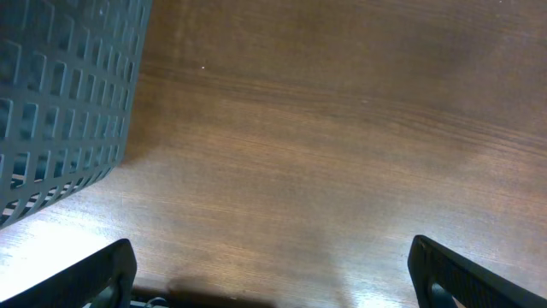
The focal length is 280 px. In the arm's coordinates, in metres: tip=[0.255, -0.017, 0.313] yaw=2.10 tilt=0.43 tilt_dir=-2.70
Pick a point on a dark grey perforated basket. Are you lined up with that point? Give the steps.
Dark grey perforated basket: pixel (73, 39)
Where the gripper would land: (264, 171)
Offset right in the image ≈ -0.163 m
Offset up in the image ≈ 0.125 m
Image right, in the arm's axes = (cos(yaw), sin(yaw)) = (cos(2.10), sin(2.10)) = (-0.505, 0.863)
Image up, in the arm's axes = (-sin(yaw), cos(yaw)) = (-0.863, -0.505)
Move = offset right · image right + offset up · image up = -0.163 · (-0.505, 0.863) + 0.125 · (-0.863, -0.505) = (-0.026, -0.204) m
New position = tip + move = (0.255, -0.017) + (-0.026, -0.204) = (0.229, -0.221) m
Distance to move = √((-0.026)² + (-0.204)²) = 0.206 m
Lined up (within 0.02 m)? 0.206 ≥ 0.02, so no
